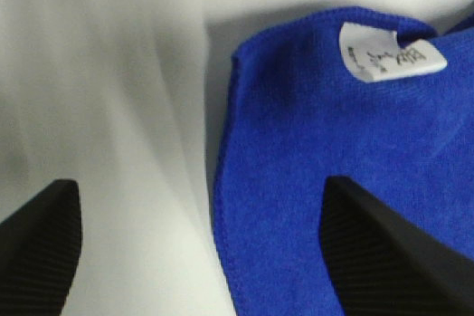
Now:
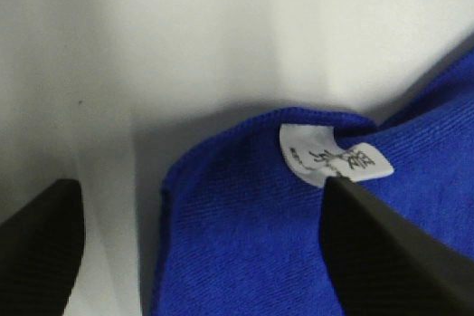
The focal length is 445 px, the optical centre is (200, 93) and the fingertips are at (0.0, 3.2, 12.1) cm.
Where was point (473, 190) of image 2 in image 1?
out of view
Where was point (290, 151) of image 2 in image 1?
[347, 49]
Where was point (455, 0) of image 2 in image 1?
out of view
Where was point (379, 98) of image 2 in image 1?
[442, 6]
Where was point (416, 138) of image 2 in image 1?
out of view
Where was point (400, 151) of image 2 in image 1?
[459, 54]
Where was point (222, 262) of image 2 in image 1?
[280, 149]
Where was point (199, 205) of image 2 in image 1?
[262, 92]
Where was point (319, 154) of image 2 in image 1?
[378, 55]
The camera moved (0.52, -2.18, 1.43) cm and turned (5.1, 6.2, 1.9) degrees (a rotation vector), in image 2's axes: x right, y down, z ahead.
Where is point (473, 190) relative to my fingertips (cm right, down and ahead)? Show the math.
Match in image 1: out of view, so can't triangulate
Depth by eye ≈ 20.1 cm
Right of the camera ≈ 12.2 cm
Down from the camera ≈ 4.3 cm
Offset = (right, down, depth) − fingertips = (12.2, 4.3, 20.1) − (0.0, 3.2, 12.1) = (12.2, 1.1, 8.0) cm
Between the fingers? no
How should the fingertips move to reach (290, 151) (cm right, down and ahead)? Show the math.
Match in image 1: (347, 49)
Lens distortion: small
With the camera's turn undone = (347, 49) rotated by (-5.1, -6.2, -1.9) degrees = (294, 86)
Disparity in y = 86 − 151 = -65 px
Pixels from centre = 86 − 93 = -7 px
Depth = (focal length × move down − pixels from centre × move ahead) ÷ disparity = (445 × (-2.18) − (-7) × 1.43) ÷ (-65) = (-970.1 − (-10.01)) ÷ (-65) = -960.09 ÷ (-65) = 14.8 cm
Right of the camera = (x − centre x) × depth ÷ focal length = (290 − 200) × 14.8 ÷ 445 = 3.0 cm
Down from the camera = (y − centre y) × depth ÷ focal length = (151 − 93) × 14.8 ÷ 445 = 1.9 cm
Offset = (right, down, depth) − fingertips = (3.0, 1.9, 14.8) − (0.0, 3.2, 12.1) = (3.0, -1.3, 2.7) cm
Between the fingers? no
